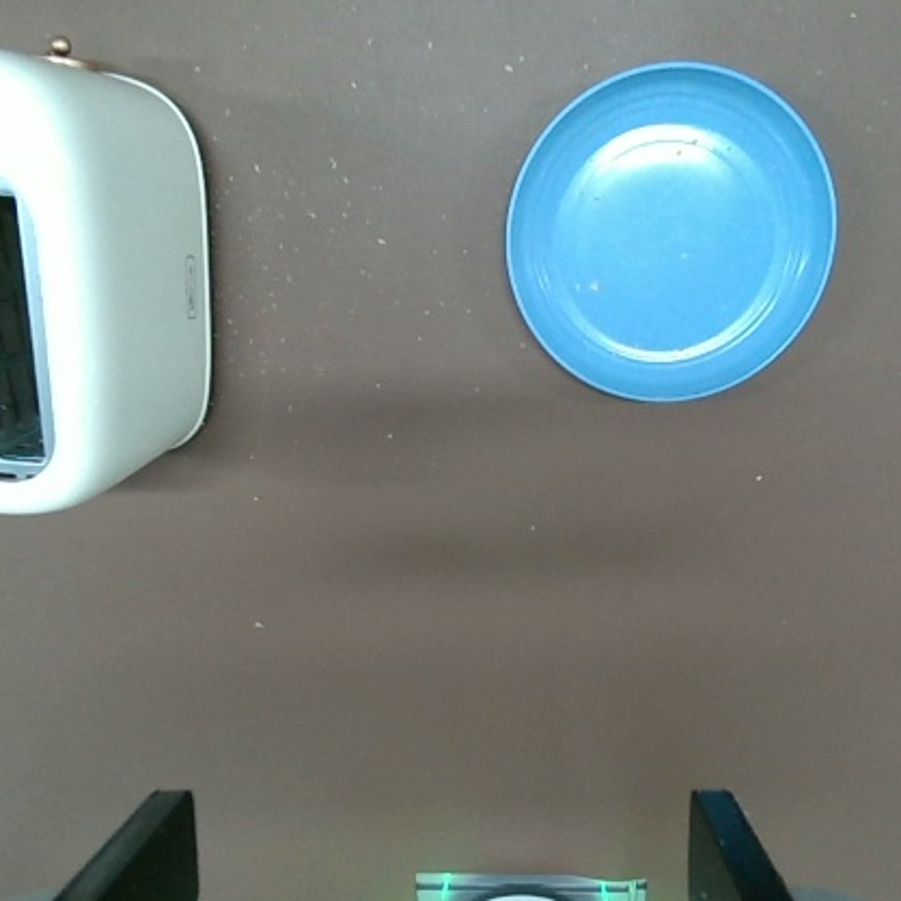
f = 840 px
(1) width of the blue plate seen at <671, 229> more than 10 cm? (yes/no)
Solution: yes
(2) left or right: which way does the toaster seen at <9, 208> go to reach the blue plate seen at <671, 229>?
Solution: right
